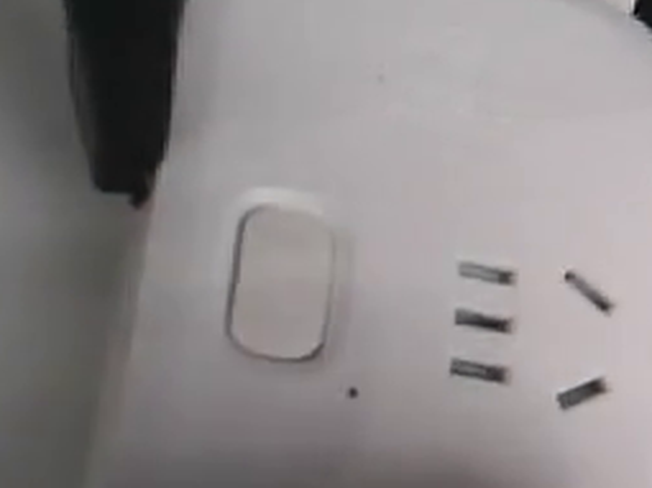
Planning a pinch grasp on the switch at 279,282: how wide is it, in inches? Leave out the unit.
0.4
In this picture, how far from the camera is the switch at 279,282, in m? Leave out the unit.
0.142
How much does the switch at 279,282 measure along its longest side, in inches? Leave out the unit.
0.7
